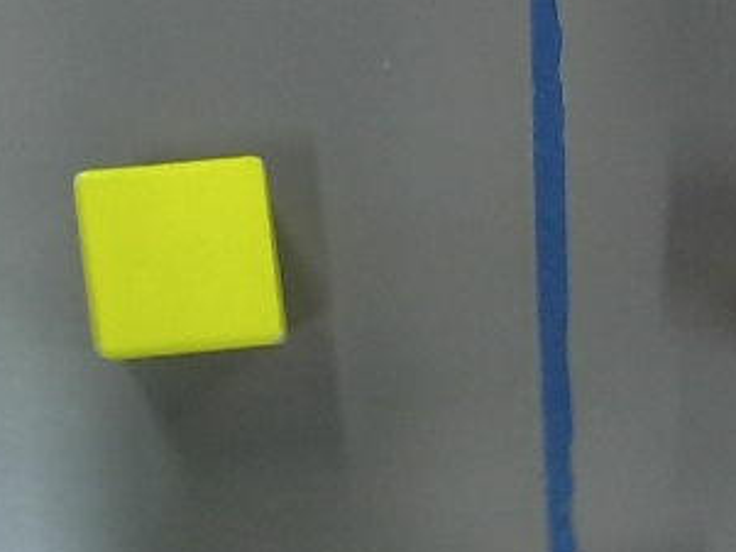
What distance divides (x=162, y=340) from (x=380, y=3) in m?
0.129

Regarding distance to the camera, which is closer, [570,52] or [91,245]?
[91,245]

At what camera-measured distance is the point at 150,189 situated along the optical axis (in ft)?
0.972

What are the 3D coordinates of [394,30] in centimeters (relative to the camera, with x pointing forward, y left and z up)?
(35.5, -0.8, 7.4)

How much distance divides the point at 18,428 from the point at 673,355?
20.5cm

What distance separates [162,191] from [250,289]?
1.35 inches

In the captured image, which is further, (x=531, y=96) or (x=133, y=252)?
(x=531, y=96)

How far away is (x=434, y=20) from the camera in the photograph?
1.169ft

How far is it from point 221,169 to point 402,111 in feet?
0.254

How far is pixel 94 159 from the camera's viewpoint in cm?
34.3

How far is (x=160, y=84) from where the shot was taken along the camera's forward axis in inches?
13.63

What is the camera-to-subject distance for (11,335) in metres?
0.339

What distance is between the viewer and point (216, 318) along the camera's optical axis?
29.7cm

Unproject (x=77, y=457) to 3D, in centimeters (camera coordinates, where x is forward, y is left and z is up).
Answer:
(34.0, 8.9, -5.6)

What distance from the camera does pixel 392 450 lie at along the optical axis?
0.352 metres

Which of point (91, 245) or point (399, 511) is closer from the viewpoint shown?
point (91, 245)

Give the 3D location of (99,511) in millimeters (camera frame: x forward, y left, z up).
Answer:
(341, 83, -73)

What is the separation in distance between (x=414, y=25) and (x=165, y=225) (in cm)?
10.9

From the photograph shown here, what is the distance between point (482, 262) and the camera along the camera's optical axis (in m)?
0.356

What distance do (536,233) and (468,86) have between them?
5.0cm

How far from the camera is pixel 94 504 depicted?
340 mm
